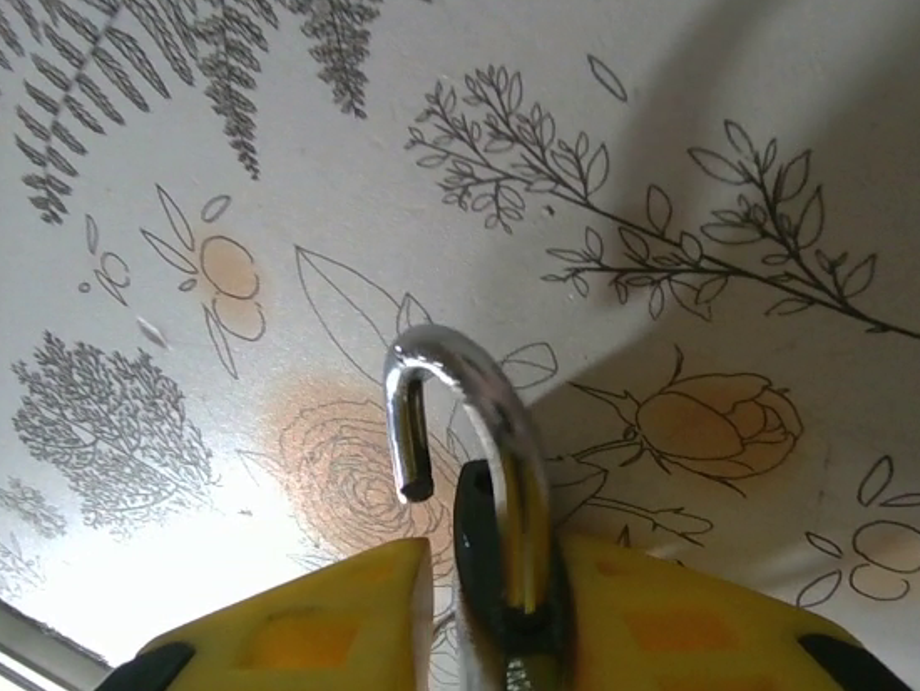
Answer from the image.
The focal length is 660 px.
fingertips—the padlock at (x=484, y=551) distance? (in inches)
0.4
